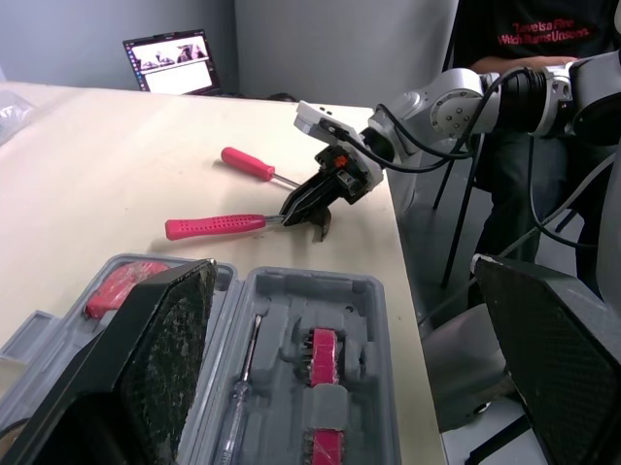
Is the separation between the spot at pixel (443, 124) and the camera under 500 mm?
yes
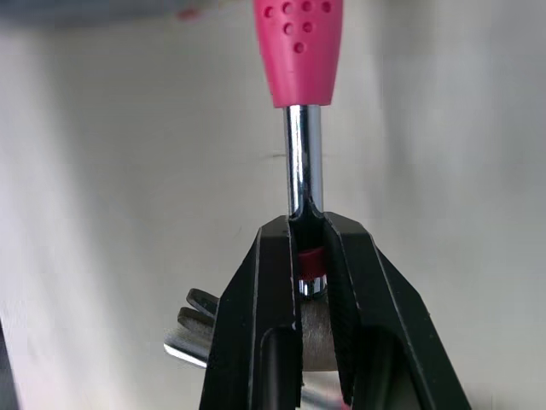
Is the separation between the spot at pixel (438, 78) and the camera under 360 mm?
yes
